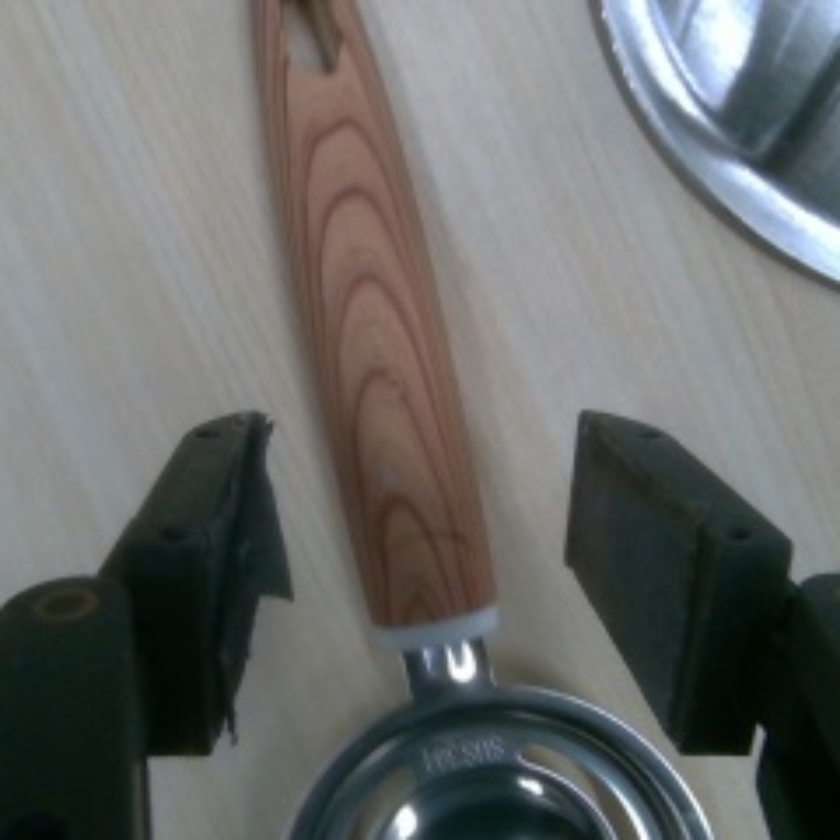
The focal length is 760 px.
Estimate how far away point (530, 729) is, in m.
0.127
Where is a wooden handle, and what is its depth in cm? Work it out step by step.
Location: (348, 204)
Opposite edges: (317, 71), (440, 625)
Span in pixels = √((440 - 317)² + (625 - 71)²) = 567 px
True span ≈ 9.5 cm
Distance from the camera = focal length · true span / span in pixels = 760 · 9.5 / 567 = 12.7 cm
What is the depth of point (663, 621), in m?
0.078
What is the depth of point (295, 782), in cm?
14.6
